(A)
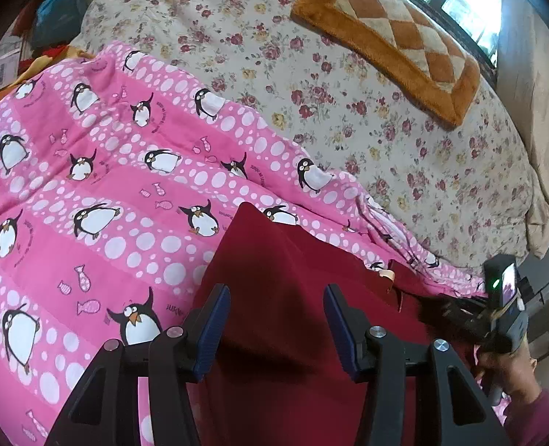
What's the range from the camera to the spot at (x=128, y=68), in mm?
255
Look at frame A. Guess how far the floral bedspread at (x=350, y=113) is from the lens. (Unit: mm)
330
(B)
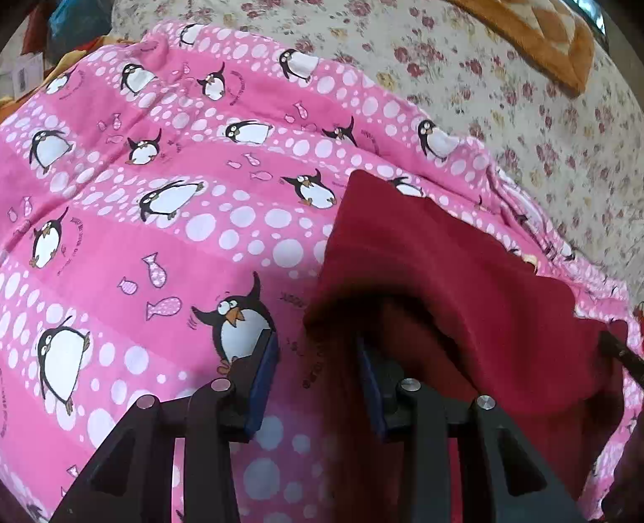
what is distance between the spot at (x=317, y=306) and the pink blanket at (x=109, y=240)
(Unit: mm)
148
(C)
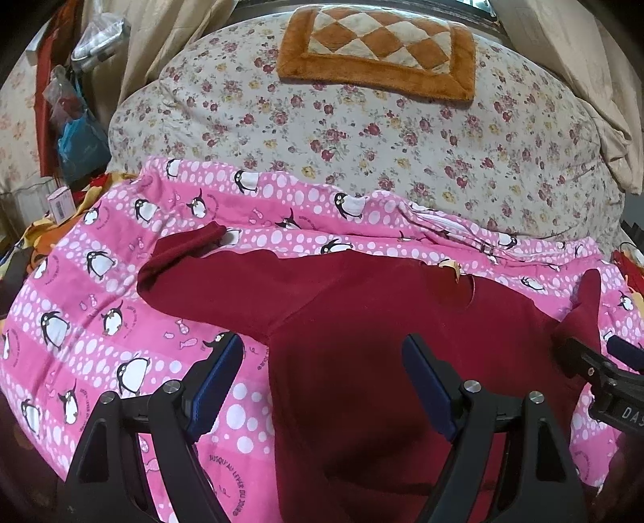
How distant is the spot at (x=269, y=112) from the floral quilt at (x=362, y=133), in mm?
190
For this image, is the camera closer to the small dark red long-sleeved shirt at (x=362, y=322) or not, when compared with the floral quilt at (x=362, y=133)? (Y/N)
Y
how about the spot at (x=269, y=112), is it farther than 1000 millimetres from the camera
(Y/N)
N
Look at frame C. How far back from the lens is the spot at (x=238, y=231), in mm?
407
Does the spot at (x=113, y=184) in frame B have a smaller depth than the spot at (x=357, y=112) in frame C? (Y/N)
Y
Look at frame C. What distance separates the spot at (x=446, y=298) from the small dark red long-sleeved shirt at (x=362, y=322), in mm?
125
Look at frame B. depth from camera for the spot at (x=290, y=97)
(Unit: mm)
262
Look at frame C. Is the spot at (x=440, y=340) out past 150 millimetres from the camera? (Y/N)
Y
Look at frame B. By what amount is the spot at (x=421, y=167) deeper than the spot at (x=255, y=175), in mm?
69
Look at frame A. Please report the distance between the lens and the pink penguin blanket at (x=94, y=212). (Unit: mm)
174
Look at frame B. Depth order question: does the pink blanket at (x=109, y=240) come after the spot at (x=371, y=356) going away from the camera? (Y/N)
Y
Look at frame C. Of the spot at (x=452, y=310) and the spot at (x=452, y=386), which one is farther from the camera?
spot at (x=452, y=310)
